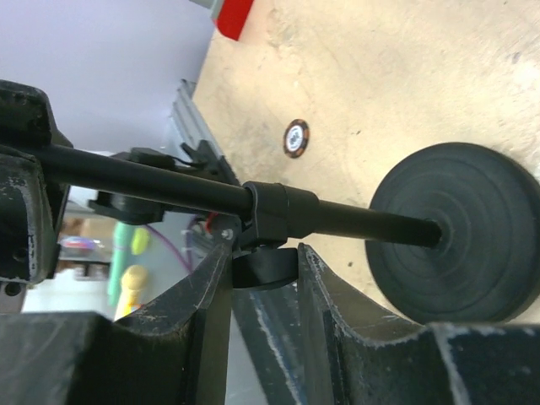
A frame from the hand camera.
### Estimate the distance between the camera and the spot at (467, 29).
23.4 cm.

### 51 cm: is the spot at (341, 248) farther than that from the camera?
Nope.

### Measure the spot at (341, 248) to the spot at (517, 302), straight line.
14.1 cm.

